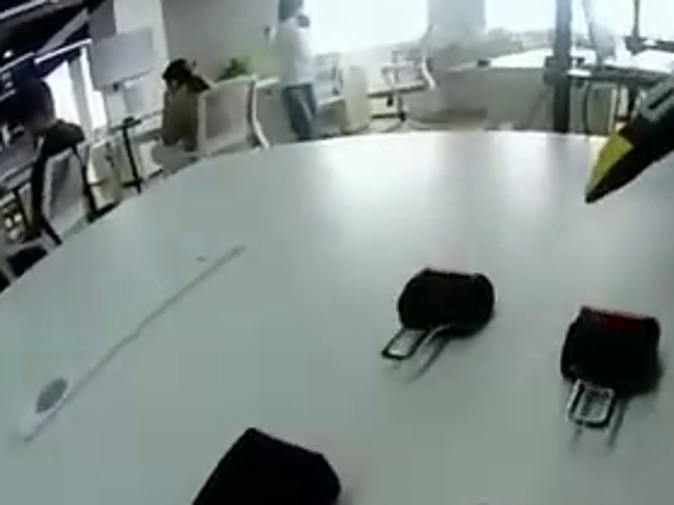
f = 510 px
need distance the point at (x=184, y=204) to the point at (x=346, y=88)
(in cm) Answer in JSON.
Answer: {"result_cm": 281.4}
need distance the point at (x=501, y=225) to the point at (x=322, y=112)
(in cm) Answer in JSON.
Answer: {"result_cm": 314.4}
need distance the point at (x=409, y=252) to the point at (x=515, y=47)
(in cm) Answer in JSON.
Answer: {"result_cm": 339.9}
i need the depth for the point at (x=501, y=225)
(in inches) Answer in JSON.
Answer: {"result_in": 16.9}
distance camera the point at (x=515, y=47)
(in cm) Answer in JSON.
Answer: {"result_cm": 327.9}
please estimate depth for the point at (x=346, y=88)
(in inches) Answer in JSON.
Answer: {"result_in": 133.4}
